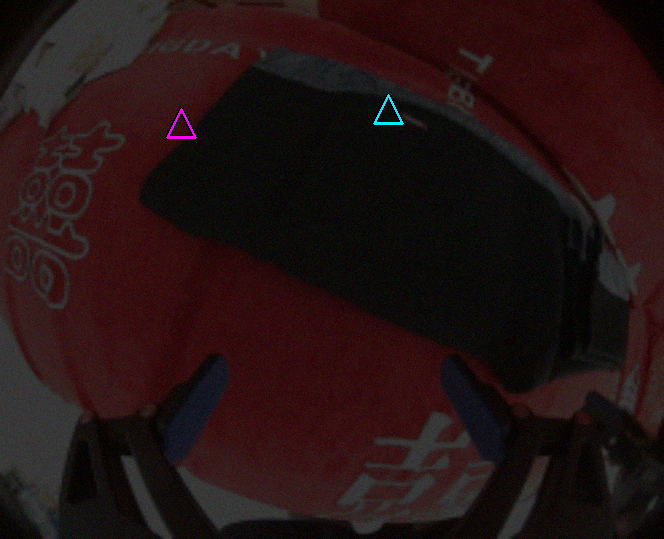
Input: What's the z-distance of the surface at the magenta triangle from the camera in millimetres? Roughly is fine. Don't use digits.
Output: One hundred fifty-five millimetres.
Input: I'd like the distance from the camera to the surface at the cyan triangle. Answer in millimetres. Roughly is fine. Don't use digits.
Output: One hundred fifty-three millimetres.
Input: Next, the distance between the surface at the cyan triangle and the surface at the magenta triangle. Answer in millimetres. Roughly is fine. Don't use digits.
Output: One hundred sixty-three millimetres.
